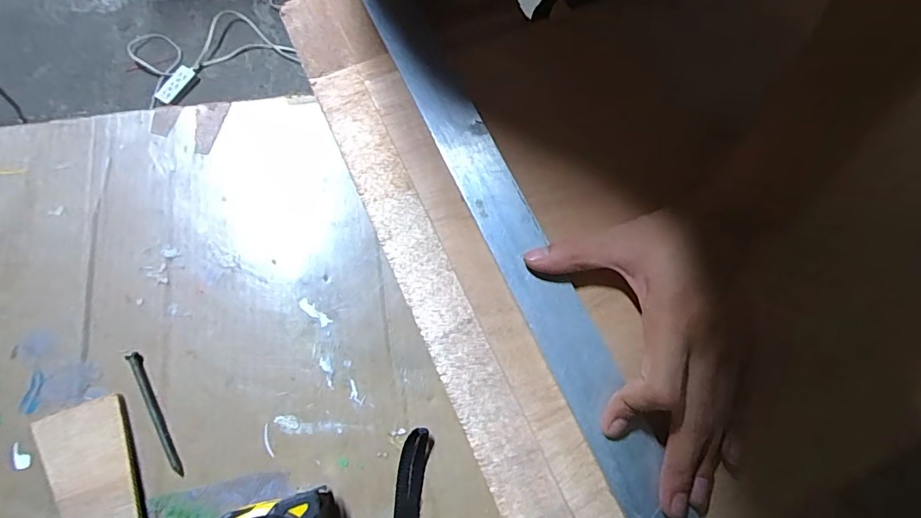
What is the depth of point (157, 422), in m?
0.28
